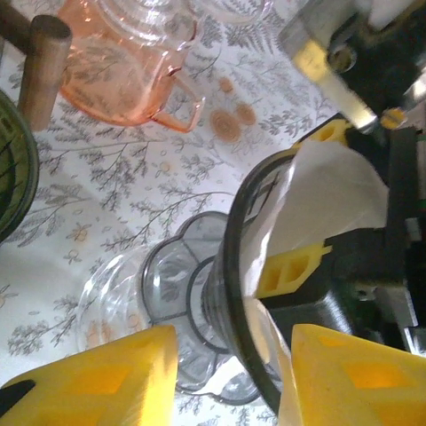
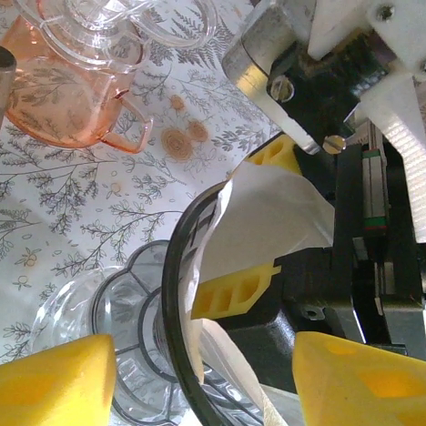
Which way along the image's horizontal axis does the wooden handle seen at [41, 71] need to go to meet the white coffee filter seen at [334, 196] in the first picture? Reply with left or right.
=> right
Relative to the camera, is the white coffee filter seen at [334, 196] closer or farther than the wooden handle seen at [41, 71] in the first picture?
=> closer
